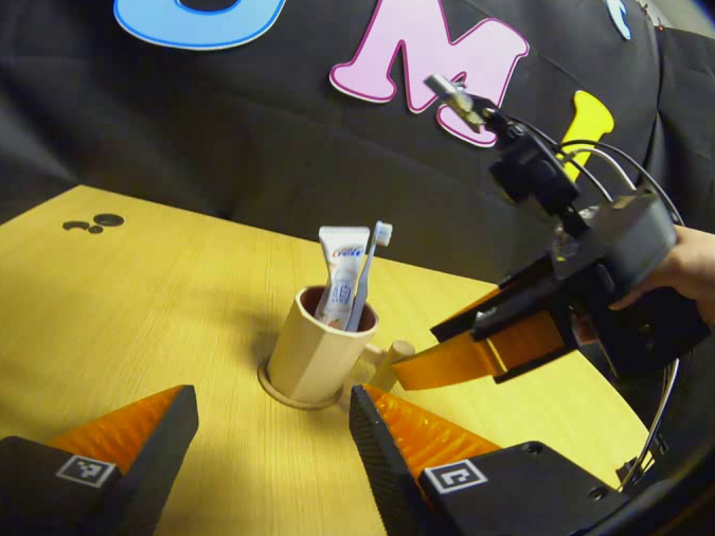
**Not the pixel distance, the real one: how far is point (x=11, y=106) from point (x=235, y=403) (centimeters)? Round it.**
70

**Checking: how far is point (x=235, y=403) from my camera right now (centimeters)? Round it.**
27

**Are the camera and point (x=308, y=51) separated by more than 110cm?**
No

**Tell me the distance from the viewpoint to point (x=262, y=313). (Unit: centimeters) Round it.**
41

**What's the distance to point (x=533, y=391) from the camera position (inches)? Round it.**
18

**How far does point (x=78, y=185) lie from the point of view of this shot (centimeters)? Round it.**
48

